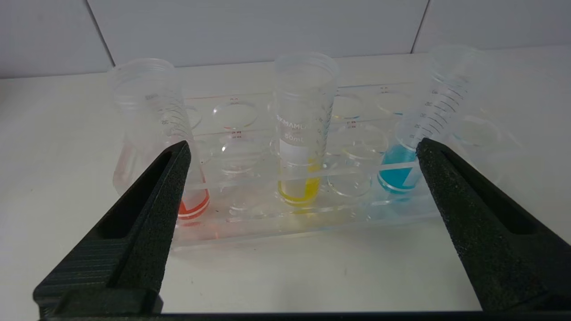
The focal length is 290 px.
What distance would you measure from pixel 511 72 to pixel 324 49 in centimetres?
25.1

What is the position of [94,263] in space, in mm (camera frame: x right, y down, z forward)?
(-43, 24, 66)

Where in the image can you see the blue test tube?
[428, 129]

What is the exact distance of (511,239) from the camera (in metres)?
0.071

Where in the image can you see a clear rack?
(268,223)

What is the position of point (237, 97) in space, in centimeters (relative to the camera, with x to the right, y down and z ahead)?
(-5.1, -7.0, 33.1)

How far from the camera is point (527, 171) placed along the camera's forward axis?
0.258m

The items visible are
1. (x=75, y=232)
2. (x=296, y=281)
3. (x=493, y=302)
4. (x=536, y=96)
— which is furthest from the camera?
(x=536, y=96)

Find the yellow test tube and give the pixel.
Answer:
(303, 133)

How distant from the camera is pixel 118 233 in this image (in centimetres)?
7.7

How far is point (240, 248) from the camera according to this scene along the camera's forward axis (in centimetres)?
20.5

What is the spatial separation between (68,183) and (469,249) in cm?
28.6

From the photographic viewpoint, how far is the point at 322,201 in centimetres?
23.1

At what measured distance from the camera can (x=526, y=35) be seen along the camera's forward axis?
0.418m

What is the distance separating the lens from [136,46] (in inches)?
13.67

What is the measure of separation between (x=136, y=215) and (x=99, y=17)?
0.335 metres

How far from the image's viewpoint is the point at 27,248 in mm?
202

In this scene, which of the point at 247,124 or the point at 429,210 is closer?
the point at 429,210

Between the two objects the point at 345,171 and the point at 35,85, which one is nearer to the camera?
the point at 345,171

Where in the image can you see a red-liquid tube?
(156,124)

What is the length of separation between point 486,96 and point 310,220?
0.280 metres
